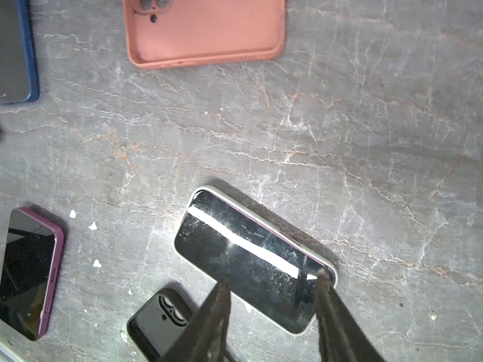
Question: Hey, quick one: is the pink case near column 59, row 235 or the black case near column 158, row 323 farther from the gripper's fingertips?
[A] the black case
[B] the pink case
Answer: B

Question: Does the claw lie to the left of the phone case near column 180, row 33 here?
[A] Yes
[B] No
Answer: B

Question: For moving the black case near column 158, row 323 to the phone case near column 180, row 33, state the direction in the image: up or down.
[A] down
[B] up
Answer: B

